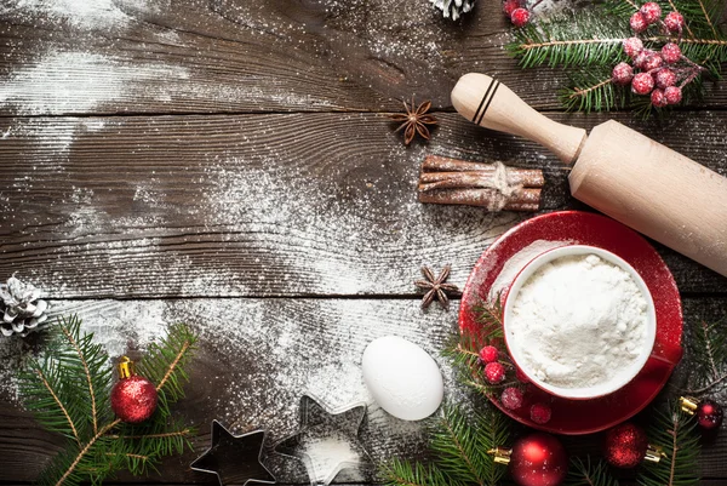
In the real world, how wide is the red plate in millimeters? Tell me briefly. 137 millimetres, roughly.
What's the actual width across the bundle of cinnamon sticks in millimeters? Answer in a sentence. My estimate is 26 millimetres.
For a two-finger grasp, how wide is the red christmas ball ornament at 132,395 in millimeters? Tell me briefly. Probably around 28 millimetres.
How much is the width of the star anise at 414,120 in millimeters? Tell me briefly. 28 millimetres wide.
